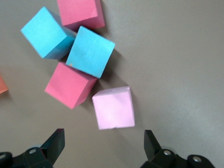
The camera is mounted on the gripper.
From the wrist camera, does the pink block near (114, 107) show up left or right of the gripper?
right
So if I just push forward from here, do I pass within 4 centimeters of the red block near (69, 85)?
no
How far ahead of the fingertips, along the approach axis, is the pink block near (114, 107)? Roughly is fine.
6 centimeters
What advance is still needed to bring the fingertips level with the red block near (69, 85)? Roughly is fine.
7 centimeters
